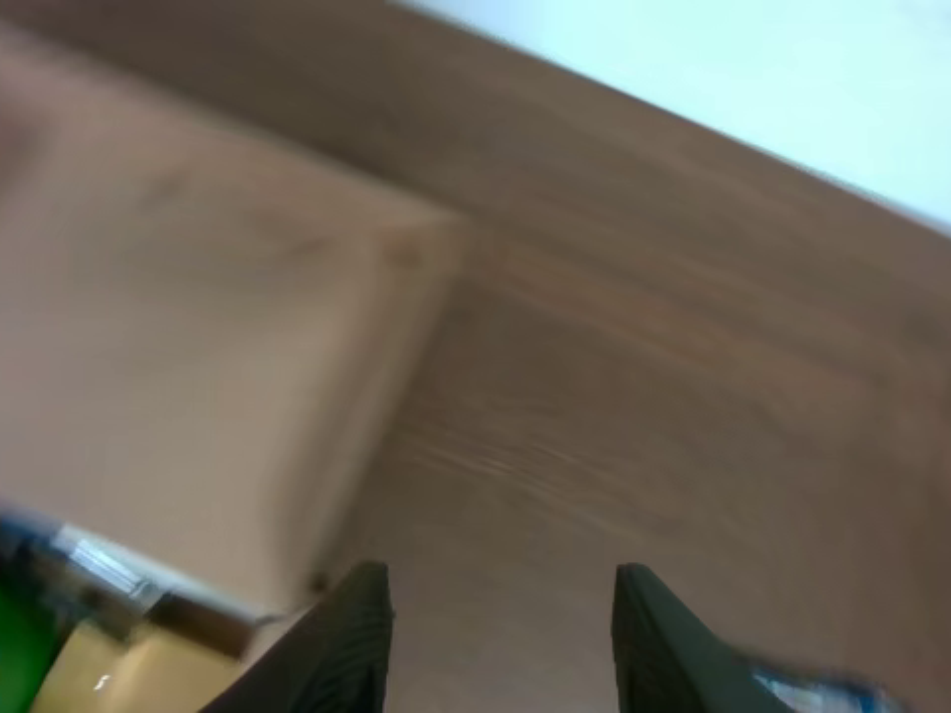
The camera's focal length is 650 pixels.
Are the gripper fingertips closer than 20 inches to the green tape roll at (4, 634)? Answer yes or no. Yes
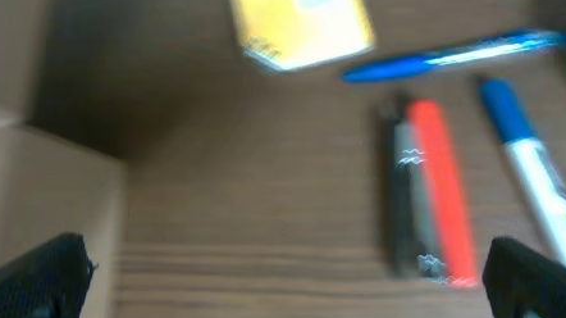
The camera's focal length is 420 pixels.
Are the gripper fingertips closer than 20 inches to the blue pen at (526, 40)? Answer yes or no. Yes
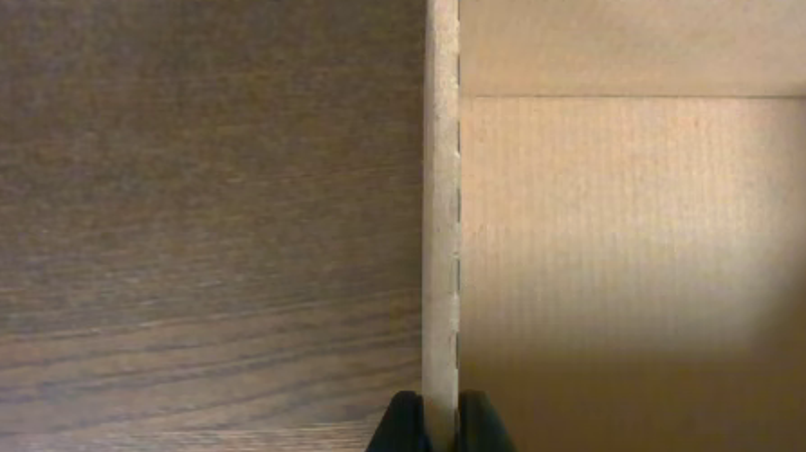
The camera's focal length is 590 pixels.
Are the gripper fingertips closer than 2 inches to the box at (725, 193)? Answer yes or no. No
